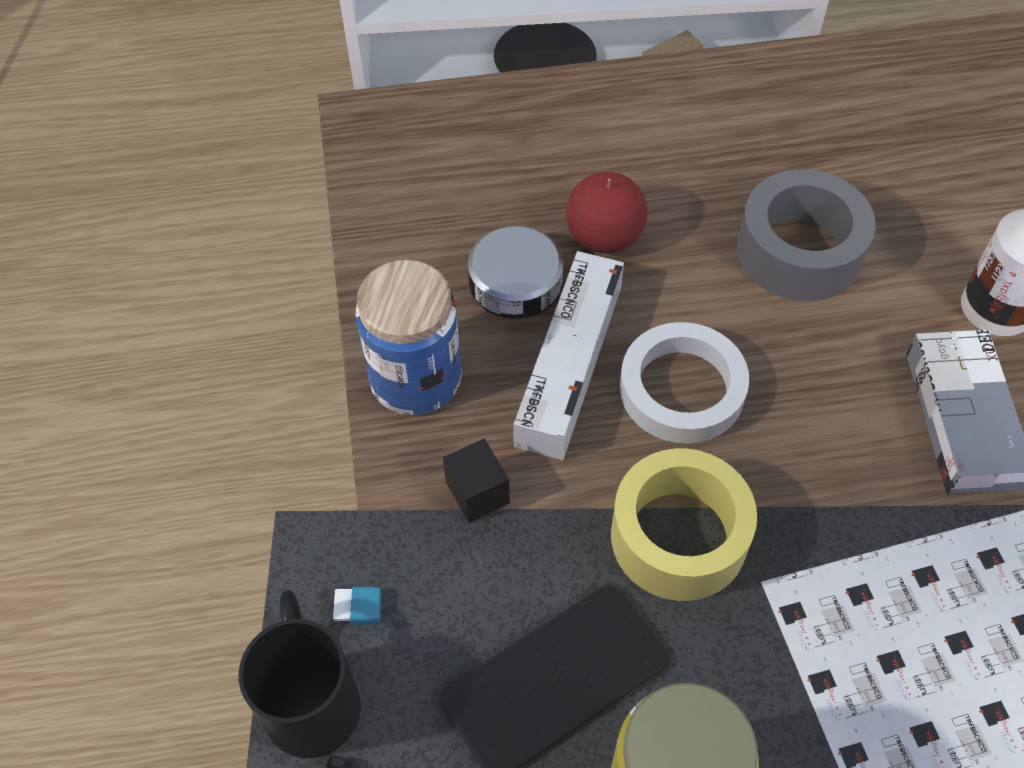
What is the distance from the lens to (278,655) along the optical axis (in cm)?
84.0

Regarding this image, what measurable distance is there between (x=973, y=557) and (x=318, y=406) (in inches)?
50.88

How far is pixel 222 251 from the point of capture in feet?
7.19

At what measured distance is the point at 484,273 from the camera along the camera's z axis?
3.390 ft

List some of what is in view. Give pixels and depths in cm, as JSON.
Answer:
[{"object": "box", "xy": [568, 356], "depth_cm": 98.1}, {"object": "block", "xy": [476, 480], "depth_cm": 91.3}]

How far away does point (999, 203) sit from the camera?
1.12 meters

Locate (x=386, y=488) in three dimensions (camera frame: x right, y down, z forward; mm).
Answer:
(-103, 86, 960)

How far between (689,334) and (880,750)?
366 mm

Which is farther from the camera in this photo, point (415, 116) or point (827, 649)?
point (415, 116)

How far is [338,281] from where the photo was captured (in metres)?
1.07

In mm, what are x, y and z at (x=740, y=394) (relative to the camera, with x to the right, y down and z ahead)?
(190, 9, 977)

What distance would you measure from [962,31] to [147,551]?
54.53 inches

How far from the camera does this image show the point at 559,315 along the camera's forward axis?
39.50 inches

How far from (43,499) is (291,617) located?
125.7cm

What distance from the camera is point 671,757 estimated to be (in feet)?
2.33

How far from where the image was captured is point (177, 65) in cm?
245.8

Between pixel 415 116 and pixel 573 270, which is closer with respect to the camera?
pixel 573 270

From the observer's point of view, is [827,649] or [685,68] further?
[685,68]
